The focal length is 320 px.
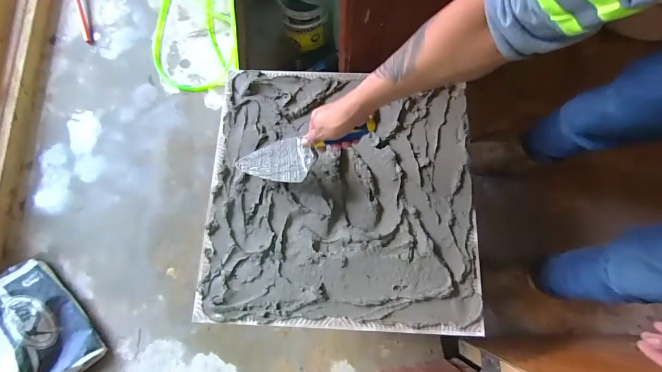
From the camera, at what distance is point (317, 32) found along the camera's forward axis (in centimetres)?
108.5

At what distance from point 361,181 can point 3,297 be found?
99.1 cm

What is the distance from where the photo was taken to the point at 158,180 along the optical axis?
41.81 inches

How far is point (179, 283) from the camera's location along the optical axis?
3.255 ft

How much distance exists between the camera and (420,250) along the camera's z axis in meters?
0.687

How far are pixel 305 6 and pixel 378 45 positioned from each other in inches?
15.41

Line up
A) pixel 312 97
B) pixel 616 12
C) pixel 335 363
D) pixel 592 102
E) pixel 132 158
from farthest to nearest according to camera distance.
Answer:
pixel 132 158, pixel 335 363, pixel 312 97, pixel 592 102, pixel 616 12

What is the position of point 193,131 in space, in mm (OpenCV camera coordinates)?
(-467, -184, 1097)

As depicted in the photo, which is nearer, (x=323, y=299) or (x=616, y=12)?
(x=616, y=12)

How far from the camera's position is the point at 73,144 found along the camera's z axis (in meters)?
1.061

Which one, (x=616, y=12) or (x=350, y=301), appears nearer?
(x=616, y=12)

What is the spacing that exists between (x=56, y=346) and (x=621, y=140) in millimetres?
1429

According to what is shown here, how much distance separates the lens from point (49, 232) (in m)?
0.988

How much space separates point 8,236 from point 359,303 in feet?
3.574

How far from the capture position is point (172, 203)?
1.050 m

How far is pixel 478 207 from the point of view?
1.179m

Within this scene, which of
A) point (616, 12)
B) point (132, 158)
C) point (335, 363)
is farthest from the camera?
point (132, 158)

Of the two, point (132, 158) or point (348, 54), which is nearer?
point (348, 54)

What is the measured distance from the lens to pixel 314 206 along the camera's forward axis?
27.71 inches

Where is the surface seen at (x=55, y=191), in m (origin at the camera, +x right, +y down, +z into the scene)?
(-0.870, 0.017, 1.018)

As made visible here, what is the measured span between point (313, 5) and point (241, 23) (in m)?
0.359

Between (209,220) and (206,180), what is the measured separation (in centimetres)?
36.7

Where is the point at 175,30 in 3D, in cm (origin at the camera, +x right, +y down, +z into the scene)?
(-57.5, -57.7, 119.6)
